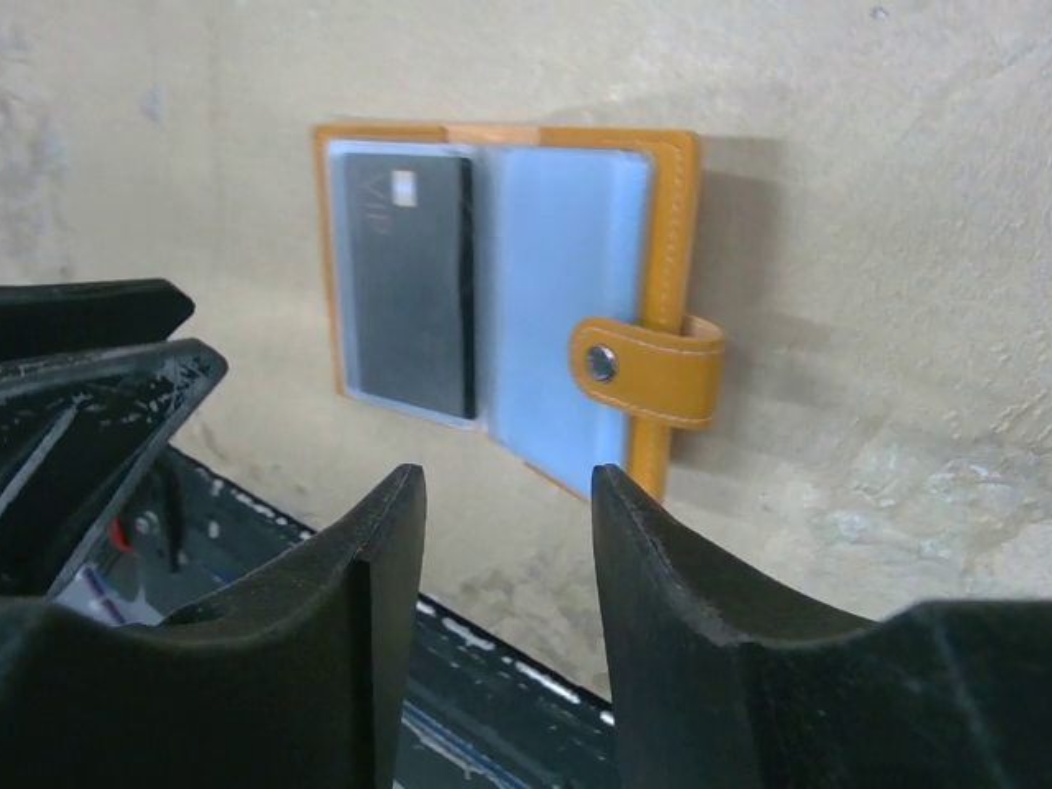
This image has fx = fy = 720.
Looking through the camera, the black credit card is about 9.0 inches away.
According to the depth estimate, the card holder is 8.2 inches from the camera.
